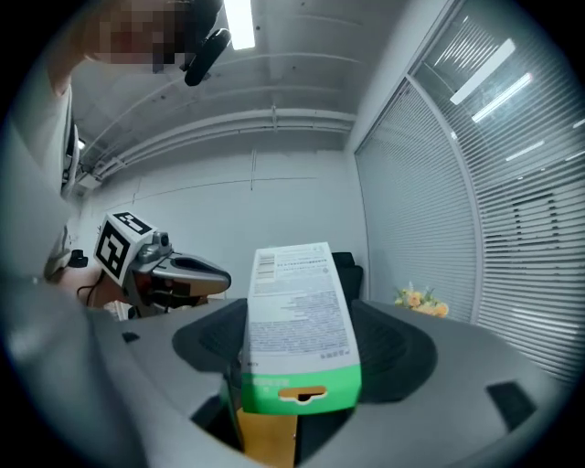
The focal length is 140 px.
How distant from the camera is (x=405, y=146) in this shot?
779 mm

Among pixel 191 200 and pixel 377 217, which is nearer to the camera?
pixel 377 217

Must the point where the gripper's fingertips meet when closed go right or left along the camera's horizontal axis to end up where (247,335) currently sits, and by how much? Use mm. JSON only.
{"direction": "left", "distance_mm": 25}

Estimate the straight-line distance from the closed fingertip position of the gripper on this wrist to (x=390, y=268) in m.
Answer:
1.321

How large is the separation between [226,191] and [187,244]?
3.025 ft

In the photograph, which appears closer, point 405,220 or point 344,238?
point 405,220

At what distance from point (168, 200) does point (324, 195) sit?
7.771ft

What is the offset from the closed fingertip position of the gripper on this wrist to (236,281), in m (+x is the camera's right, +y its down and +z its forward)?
(-0.742, 0.581, 1.517)

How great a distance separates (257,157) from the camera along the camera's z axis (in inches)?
71.46

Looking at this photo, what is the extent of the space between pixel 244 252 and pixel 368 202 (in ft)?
5.200

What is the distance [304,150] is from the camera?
1.860m

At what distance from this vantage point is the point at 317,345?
0.066 meters

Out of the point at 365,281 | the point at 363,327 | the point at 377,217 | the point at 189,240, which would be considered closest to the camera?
the point at 363,327

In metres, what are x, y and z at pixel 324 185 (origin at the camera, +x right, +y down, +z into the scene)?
(0.404, -0.640, 1.795)

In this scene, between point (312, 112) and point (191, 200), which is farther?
point (191, 200)

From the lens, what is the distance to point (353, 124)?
1461mm

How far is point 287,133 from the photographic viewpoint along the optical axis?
188.6 cm

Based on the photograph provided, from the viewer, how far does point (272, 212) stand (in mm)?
1731

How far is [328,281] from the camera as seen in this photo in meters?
0.096

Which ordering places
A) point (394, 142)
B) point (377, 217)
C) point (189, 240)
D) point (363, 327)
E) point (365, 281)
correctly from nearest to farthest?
point (363, 327)
point (394, 142)
point (377, 217)
point (365, 281)
point (189, 240)

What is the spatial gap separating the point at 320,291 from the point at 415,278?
1.135m

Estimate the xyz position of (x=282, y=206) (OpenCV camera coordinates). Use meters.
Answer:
(-0.157, -0.335, 1.744)

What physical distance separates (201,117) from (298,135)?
5.649 feet

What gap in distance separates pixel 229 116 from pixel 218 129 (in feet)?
0.816

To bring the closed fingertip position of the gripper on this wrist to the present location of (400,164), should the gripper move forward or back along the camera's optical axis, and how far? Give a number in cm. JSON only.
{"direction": "forward", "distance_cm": 76.2}

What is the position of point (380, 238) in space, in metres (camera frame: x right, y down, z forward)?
(0.837, 0.058, 1.226)

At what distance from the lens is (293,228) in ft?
5.628
